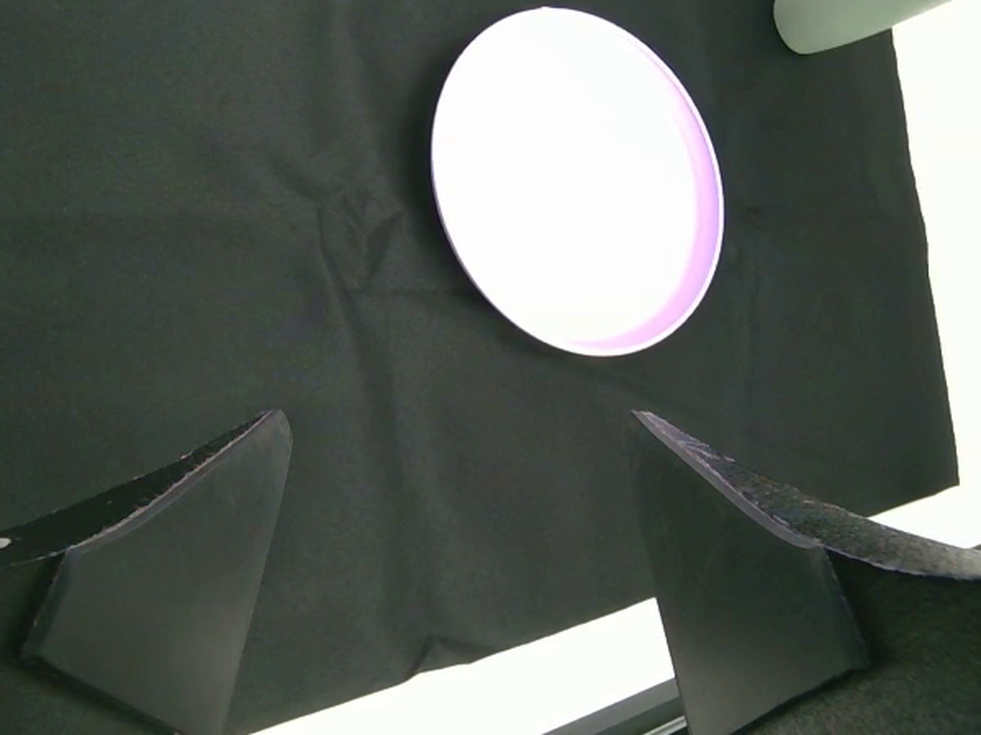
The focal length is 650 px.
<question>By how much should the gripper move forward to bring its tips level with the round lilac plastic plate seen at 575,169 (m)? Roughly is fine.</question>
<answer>0.24</answer>
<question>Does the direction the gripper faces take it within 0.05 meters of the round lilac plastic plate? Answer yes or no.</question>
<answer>No</answer>
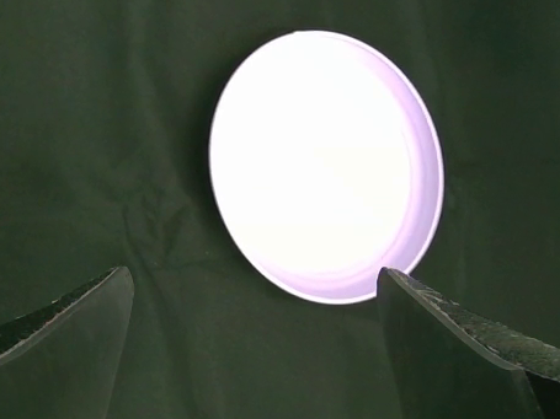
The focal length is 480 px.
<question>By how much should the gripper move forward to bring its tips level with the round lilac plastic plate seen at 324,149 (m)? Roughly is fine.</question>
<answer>0.20</answer>
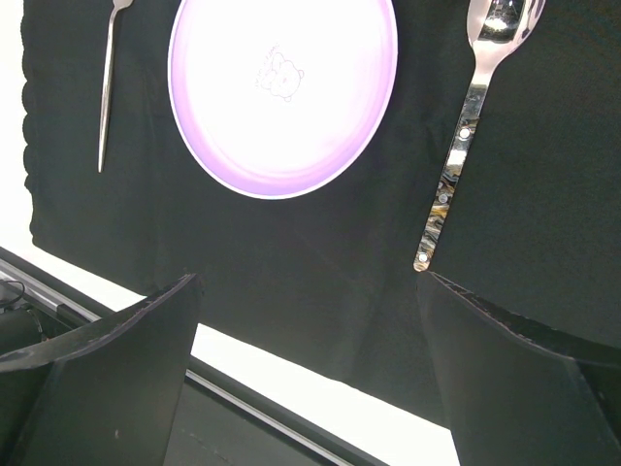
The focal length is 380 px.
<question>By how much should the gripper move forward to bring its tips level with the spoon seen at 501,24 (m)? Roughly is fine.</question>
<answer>0.19</answer>
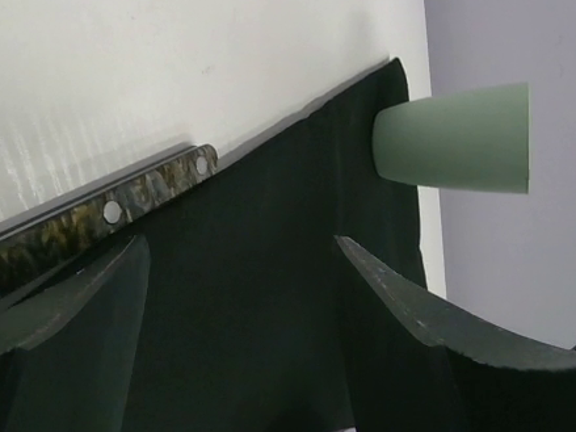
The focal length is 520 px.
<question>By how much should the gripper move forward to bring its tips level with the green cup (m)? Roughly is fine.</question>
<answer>0.17</answer>
